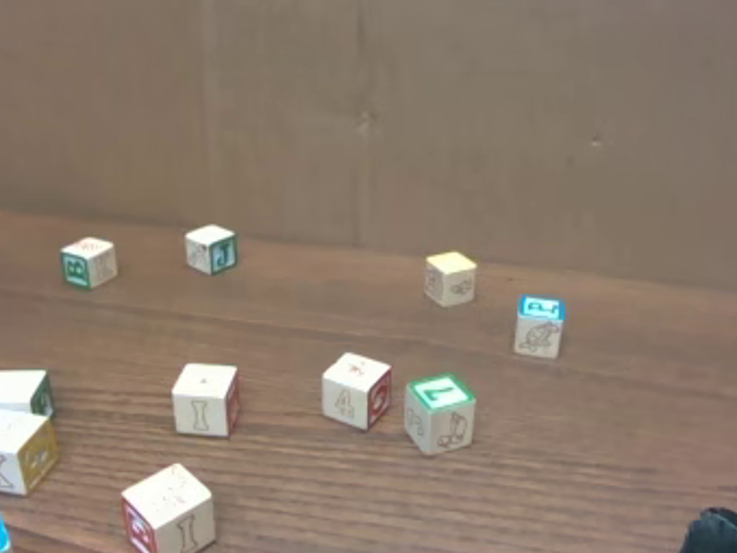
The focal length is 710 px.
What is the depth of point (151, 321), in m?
0.522
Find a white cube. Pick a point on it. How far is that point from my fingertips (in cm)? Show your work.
Where the fingertips would meet: pixel (344, 541), depth ≈ 9.5 cm
White cube: pixel (170, 521), depth ≈ 30.7 cm
Ahead = object depth − fingertip depth = 30.7 − 9.5 = 21.2 cm
Right of the fingertips ≈ -7.6 cm
Down from the fingertips ≈ 6.9 cm
Straight-line distance = √(ahead² + right² + down²) = √(21.2² + (-7.6)² + 6.9²) = 23.6 cm
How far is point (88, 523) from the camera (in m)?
0.343
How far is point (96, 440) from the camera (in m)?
0.399
